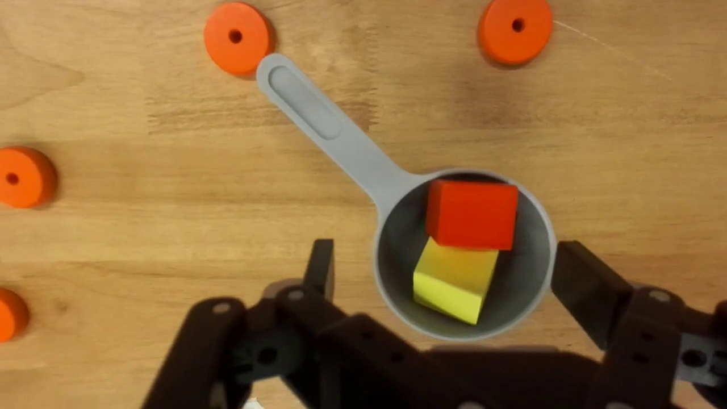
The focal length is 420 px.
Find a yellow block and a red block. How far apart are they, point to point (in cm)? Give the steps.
Yellow block: pixel (452, 271), depth: about 19.6 cm
Red block: pixel (470, 206), depth: about 18.7 cm
Gap across the image: about 3.1 cm
Depth gap = 19.6 - 18.7 = 0.9 cm
Total distance = sqrt(gap across the image^2 + depth gap^2) = sqrt(3.1^2 + 0.9^2) = 3.2 cm
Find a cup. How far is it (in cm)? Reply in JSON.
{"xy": [397, 188], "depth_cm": 18.9}
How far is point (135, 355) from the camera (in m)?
0.28
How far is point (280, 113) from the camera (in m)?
0.24
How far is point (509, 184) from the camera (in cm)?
18.8
